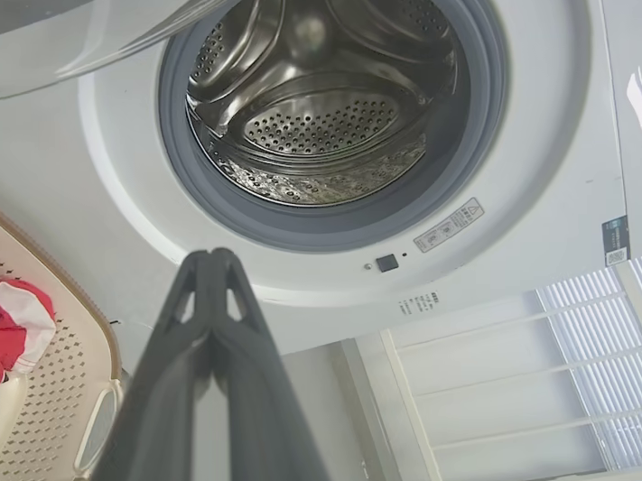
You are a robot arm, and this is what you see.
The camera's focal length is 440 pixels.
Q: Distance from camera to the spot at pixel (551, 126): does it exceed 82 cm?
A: no
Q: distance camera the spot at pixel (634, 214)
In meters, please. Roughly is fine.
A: ~0.53 m
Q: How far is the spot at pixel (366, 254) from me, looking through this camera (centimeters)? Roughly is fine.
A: ~57 cm
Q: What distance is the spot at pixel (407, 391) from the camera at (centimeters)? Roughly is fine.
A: ~190 cm
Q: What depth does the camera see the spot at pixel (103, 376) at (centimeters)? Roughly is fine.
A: ~51 cm
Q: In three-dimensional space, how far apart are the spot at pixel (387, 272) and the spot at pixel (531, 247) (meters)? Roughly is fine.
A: ~0.16 m
